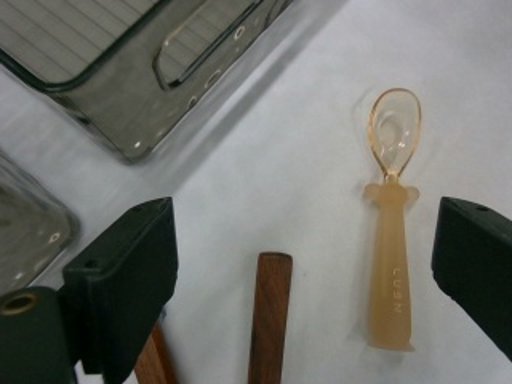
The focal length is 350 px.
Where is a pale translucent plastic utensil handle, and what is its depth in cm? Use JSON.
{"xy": [389, 287], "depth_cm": 15.9}
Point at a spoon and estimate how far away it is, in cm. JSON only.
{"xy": [394, 125], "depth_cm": 19.6}
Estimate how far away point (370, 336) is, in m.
0.16
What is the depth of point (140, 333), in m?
0.07
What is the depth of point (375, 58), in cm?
20.5
